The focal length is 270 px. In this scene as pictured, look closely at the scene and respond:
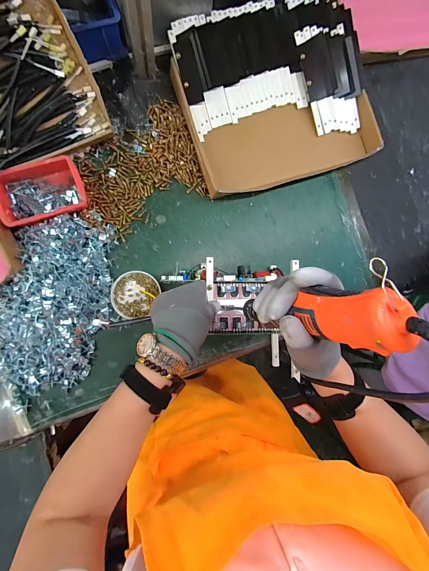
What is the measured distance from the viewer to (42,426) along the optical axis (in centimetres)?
56.6

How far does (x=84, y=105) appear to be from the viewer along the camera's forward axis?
0.520 m

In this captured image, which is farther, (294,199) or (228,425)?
(294,199)

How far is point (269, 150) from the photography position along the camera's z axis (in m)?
0.624

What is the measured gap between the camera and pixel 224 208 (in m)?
0.610

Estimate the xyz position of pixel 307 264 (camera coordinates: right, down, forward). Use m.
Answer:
(0.217, -0.051, 0.634)

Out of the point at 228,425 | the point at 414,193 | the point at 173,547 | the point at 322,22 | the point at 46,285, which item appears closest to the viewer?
the point at 173,547

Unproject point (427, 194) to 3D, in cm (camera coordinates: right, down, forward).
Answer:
(53.7, -23.2, 67.8)

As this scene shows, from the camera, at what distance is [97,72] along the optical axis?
575 millimetres

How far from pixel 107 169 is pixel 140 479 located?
576mm

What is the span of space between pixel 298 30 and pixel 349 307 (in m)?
0.681

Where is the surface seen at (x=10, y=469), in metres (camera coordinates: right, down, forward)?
(-0.411, 0.368, 0.576)

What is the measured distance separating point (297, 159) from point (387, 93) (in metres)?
0.310

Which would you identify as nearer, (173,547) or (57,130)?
(173,547)

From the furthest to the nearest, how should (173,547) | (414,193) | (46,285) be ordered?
1. (414,193)
2. (46,285)
3. (173,547)

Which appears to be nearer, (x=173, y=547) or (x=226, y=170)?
(x=173, y=547)

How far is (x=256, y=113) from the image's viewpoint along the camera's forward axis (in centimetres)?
61.1

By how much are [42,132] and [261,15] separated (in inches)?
20.27

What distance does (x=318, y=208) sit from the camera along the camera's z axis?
25.09 inches

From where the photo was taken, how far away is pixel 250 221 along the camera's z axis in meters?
0.618

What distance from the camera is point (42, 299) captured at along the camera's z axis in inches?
19.96

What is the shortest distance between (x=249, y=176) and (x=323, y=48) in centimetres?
32.0

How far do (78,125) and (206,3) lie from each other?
359 millimetres
